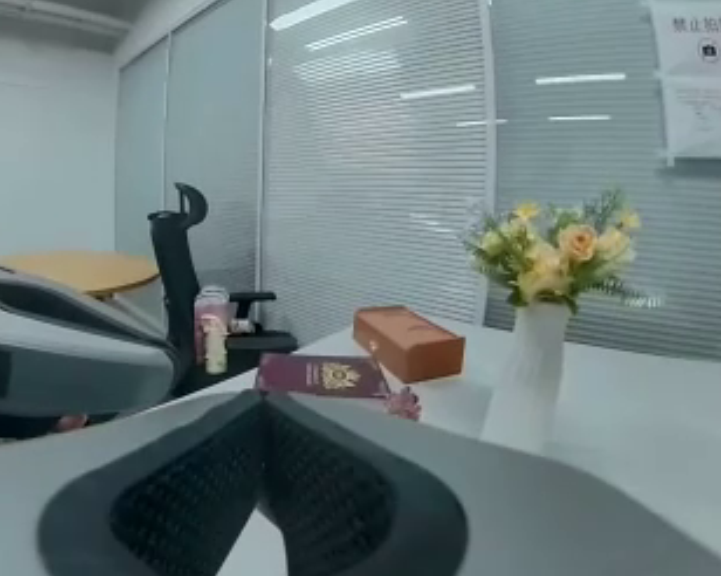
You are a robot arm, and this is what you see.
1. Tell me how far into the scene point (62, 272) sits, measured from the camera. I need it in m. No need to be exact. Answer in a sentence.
I'd estimate 1.2 m.
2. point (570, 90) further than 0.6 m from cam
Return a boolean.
true
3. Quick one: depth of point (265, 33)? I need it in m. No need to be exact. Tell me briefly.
Depth: 1.5 m.
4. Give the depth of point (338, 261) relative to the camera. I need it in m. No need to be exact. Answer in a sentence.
It's roughly 1.6 m from the lens.
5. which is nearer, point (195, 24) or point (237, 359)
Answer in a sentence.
Pretty sure it's point (237, 359).
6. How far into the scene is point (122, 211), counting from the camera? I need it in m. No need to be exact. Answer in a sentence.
Its depth is about 2.7 m.
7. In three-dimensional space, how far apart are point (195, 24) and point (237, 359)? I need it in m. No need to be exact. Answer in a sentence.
It comes to 2.2 m.
